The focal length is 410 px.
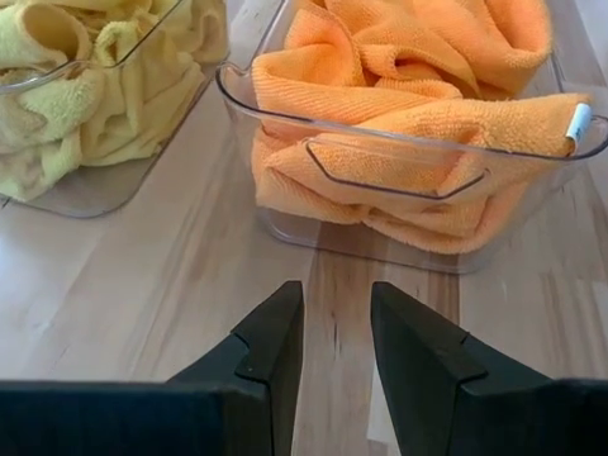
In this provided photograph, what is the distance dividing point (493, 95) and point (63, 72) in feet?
0.807

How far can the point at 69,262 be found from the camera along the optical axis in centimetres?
25.1

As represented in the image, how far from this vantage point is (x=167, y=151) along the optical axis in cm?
31.1

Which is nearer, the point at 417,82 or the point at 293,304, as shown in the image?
the point at 293,304

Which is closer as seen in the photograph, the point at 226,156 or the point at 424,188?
the point at 424,188

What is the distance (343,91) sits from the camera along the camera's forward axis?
0.643 ft

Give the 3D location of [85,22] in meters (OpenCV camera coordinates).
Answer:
(-0.127, -0.120, 0.238)

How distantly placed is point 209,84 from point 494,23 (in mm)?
228

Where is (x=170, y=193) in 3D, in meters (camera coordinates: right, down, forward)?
(-0.093, -0.024, 0.286)

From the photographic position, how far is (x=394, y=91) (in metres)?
0.194

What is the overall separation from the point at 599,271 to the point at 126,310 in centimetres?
28.3

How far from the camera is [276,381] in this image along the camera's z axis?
0.065m

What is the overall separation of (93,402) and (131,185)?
0.915ft

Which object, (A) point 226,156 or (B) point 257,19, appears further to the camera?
(B) point 257,19

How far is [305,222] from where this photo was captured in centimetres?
26.7

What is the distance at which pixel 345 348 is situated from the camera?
0.717ft

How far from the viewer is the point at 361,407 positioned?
0.201 meters

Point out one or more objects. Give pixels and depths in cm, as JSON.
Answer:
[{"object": "orange basket", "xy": [416, 166], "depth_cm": 15.7}]
